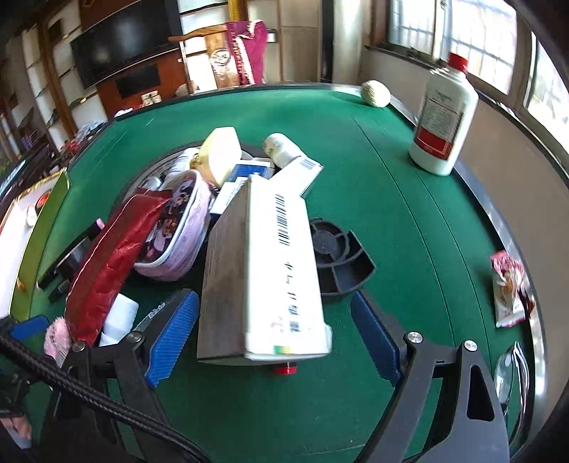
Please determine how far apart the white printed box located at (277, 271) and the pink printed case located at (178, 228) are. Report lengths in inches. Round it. It comes to 3 in.
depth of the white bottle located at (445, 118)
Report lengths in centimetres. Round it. Roughly 17 cm.
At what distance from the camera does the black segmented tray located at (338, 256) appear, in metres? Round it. It's about 0.15 m away.
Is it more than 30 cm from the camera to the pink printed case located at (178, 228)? no
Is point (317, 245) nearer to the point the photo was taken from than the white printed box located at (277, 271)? no
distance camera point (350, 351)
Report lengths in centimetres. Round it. I'd estimate 13 cm.
